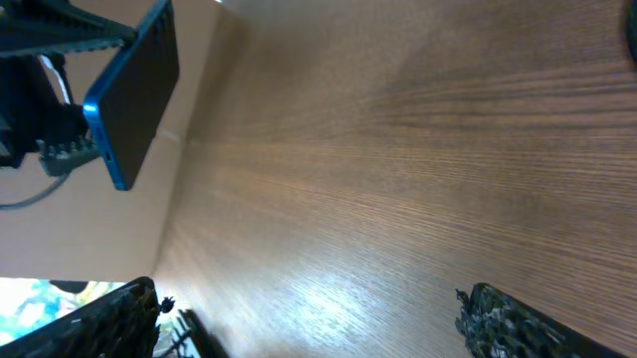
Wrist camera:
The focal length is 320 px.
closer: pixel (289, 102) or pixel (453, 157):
pixel (453, 157)
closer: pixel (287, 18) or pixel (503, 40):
pixel (503, 40)
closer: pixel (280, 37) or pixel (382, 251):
pixel (382, 251)
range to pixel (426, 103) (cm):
26.2
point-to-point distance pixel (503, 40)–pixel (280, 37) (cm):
38.5
